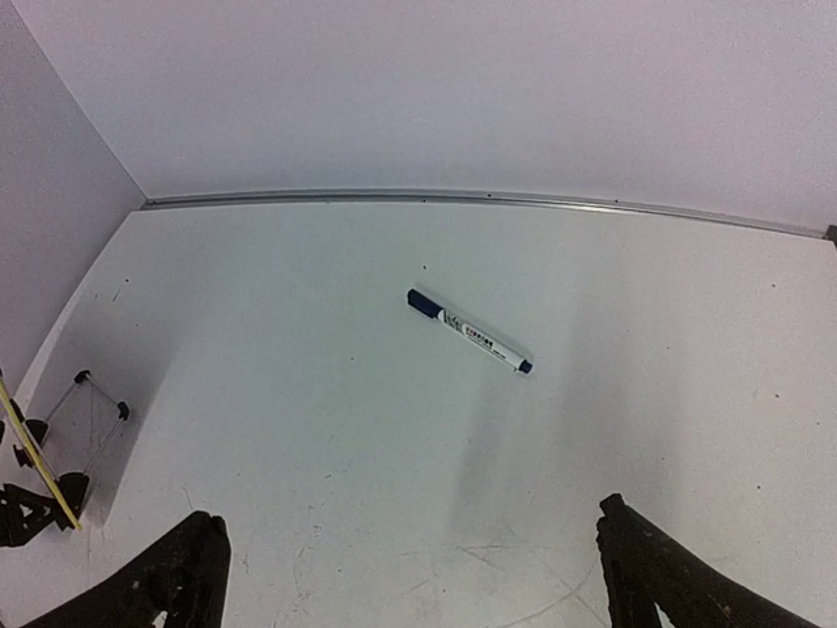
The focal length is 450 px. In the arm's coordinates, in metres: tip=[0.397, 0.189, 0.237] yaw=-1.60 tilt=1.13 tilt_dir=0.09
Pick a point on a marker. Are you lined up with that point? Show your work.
Marker: pixel (416, 300)
Going straight down, the gripper lands at: (494, 585)
Offset right in the image ≈ -0.052 m
Offset up in the image ≈ 0.259 m
Image right, in the arm's axes = (cos(yaw), sin(yaw)) = (cos(-1.60), sin(-1.60)) = (-0.029, -1.000)
Image up, in the arm's axes = (-sin(yaw), cos(yaw)) = (1.000, -0.029)
Move = offset right × image right + offset up × image up = -0.052 × (-0.029, -1.000) + 0.259 × (1.000, -0.029) = (0.261, 0.044) m
New position = tip + move = (0.397, 0.189) + (0.261, 0.044) = (0.658, 0.233) m
Length of the move = √(0.261² + 0.044²) = 0.265 m
Lined up (within 0.02 m)? 0.265 ≥ 0.02, so no
